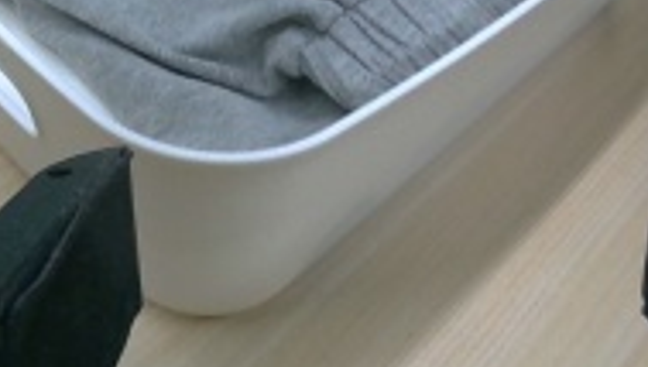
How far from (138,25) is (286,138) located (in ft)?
0.23

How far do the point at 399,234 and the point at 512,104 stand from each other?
0.261 feet

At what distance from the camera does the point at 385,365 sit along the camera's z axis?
0.23m

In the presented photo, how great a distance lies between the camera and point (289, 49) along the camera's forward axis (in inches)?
9.56

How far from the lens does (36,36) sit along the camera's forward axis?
10.52 inches

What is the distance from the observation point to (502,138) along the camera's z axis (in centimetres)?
28.0

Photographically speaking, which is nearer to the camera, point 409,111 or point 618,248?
point 409,111

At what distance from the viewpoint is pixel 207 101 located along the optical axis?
0.25 meters

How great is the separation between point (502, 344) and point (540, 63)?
0.12m

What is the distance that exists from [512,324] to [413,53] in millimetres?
93

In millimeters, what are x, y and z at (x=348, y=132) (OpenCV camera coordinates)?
(5, -11, 153)

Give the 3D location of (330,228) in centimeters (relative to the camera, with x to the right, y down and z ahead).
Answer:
(0.2, 1.2, 21.4)

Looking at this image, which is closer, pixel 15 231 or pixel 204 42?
pixel 15 231

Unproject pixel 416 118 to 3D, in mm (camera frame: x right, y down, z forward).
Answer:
(23, -16, 186)

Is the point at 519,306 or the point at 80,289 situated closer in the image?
the point at 80,289

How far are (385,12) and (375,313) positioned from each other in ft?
0.32

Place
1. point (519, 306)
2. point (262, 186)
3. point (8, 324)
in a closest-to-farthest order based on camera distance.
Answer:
1. point (8, 324)
2. point (262, 186)
3. point (519, 306)

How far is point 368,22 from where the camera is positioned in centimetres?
24.5

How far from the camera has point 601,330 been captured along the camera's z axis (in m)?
0.24

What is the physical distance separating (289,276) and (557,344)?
8.9cm

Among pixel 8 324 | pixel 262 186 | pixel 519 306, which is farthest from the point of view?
pixel 519 306

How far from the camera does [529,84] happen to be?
29.8cm

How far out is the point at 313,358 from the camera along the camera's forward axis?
22.3cm
